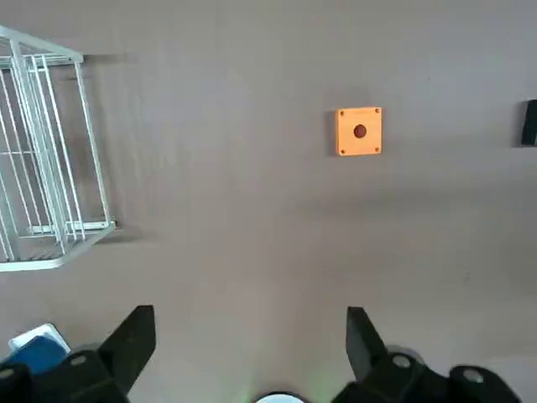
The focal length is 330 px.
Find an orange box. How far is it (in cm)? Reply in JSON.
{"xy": [358, 125], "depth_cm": 54.6}
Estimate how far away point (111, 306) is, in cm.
67.0
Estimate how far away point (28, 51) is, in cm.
51.0
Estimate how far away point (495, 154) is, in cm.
57.8
